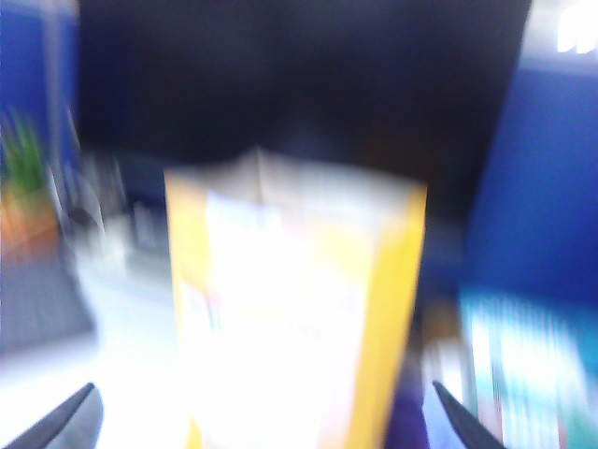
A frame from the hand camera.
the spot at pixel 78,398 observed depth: 8.6 cm
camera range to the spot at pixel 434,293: 62.2 cm
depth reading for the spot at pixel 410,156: 53.5 cm
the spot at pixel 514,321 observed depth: 56.8 cm
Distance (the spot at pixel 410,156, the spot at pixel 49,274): 52.9 cm
